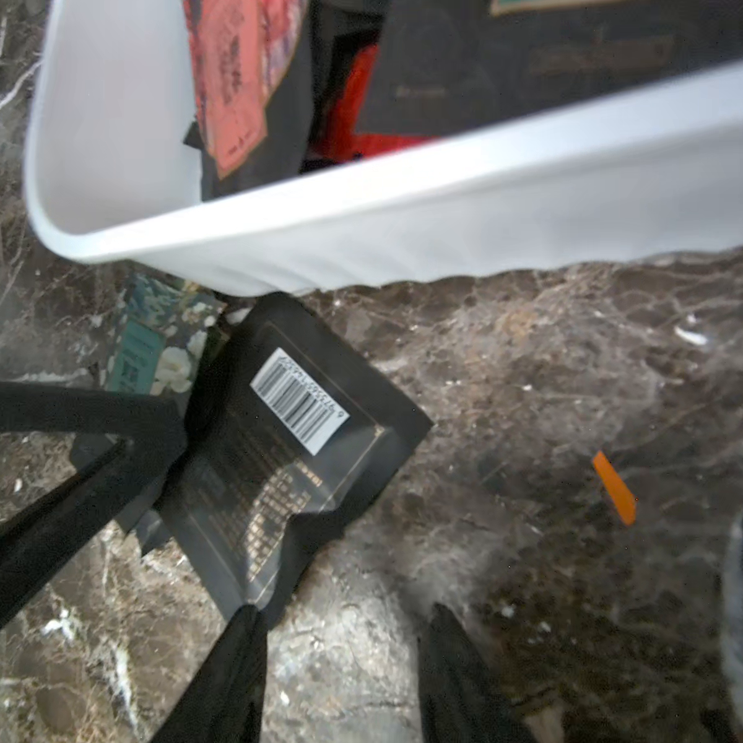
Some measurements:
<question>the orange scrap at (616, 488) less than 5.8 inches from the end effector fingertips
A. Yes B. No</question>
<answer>A</answer>
